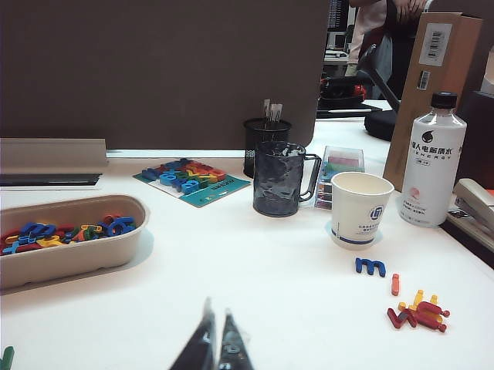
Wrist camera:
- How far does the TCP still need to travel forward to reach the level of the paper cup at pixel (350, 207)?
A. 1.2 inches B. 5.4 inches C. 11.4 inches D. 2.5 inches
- C
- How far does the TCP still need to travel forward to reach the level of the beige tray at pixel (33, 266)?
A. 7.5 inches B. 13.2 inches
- A
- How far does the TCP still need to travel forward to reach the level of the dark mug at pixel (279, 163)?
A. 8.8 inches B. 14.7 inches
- B
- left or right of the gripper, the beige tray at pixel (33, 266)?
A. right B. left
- B
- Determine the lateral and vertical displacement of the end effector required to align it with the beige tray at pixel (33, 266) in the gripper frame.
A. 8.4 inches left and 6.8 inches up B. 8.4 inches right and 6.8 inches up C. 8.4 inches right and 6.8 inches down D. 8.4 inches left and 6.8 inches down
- D
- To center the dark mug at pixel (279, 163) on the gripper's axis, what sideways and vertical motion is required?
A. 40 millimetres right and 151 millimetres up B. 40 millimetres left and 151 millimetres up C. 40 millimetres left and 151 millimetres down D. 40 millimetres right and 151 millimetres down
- D
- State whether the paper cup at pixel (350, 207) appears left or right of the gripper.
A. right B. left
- A
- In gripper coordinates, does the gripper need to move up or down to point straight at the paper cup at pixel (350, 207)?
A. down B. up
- A
